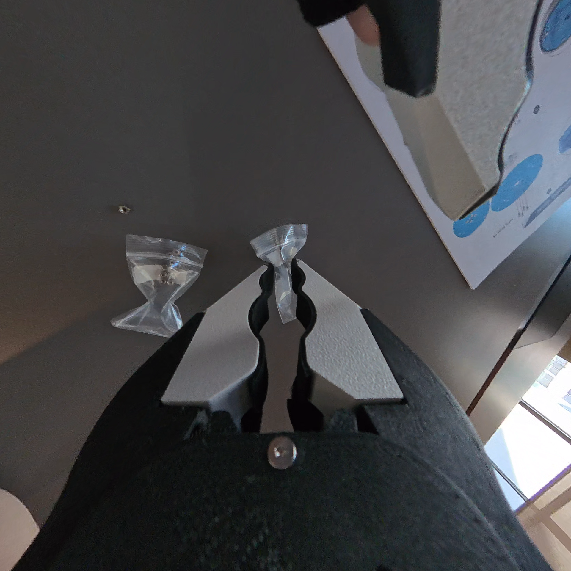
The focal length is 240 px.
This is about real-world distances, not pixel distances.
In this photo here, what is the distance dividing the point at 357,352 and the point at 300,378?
0.02m

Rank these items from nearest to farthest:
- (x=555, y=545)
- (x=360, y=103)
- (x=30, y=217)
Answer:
(x=30, y=217) → (x=360, y=103) → (x=555, y=545)

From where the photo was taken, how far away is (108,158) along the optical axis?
0.363 ft

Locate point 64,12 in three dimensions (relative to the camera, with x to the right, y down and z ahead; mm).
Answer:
(-80, -99, 87)

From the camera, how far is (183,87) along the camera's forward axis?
0.11 m

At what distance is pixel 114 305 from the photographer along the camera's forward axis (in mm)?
143

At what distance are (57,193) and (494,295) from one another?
0.38 metres

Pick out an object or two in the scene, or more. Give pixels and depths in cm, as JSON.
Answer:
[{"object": "dark table", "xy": [154, 107], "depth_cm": 10.7}]

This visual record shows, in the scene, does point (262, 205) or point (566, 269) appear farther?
point (566, 269)

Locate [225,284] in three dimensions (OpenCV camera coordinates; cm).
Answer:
(-4.0, -0.1, 16.0)

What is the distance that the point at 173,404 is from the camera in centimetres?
6.3

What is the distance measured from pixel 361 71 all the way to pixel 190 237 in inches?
5.04

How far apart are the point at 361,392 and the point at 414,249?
16.9 centimetres

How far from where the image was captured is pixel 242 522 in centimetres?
4.1

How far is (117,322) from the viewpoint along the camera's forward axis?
12.8cm

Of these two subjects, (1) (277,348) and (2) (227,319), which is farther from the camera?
(1) (277,348)

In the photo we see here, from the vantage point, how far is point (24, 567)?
0.131 feet

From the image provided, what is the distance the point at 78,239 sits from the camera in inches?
4.80
